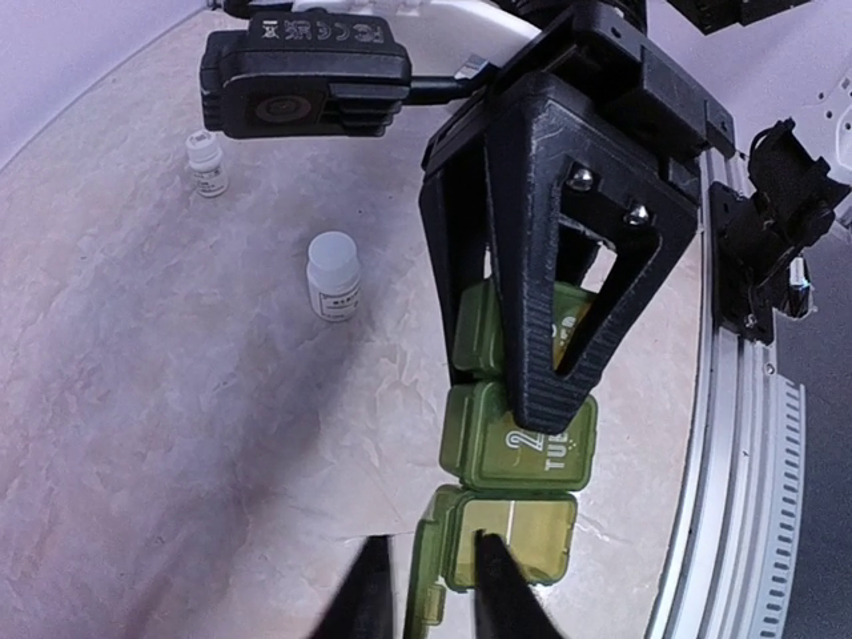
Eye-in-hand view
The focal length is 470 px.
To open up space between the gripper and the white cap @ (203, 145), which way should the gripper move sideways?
Right.
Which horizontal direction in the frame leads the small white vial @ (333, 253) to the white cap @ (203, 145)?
Left.
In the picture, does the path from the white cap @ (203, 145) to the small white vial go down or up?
Down.
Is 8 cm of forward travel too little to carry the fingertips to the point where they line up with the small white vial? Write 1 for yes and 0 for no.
1
